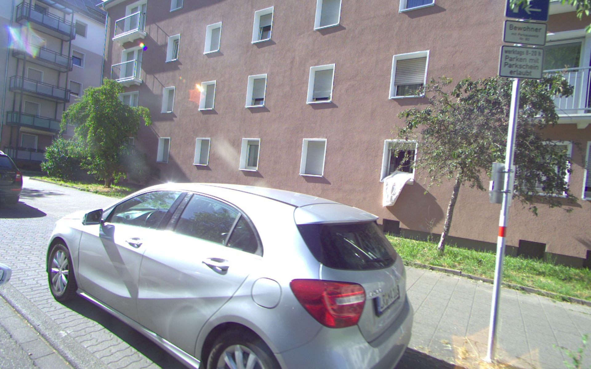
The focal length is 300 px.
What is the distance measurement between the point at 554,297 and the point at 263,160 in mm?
10434

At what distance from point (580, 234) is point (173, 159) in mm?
16839

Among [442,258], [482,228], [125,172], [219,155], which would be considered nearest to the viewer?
[442,258]

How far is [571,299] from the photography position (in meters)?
5.14

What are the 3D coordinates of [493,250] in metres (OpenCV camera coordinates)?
(5.62, 1.58, 8.67)

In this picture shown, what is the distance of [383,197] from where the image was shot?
10260 millimetres

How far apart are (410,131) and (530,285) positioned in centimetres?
369

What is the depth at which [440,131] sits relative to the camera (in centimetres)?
655

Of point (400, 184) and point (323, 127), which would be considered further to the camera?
point (323, 127)

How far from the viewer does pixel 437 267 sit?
248 inches

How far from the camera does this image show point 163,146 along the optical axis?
17773 mm

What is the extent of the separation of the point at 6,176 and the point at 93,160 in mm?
8801

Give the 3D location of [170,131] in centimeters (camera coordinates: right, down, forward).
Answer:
(-707, -331, 1695)

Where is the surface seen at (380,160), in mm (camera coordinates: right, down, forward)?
(2863, -1067, 10395)

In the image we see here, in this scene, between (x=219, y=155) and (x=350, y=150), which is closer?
(x=350, y=150)

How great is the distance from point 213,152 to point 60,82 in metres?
23.9

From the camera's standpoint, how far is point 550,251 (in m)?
7.87

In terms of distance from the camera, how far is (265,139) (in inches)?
518

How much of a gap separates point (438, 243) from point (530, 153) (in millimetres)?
3638

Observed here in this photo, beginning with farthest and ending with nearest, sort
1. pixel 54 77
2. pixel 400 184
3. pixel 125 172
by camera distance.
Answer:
pixel 54 77 → pixel 125 172 → pixel 400 184

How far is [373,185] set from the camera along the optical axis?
10486 millimetres

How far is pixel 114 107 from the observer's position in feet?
50.3

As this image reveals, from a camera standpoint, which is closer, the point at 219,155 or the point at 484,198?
the point at 484,198
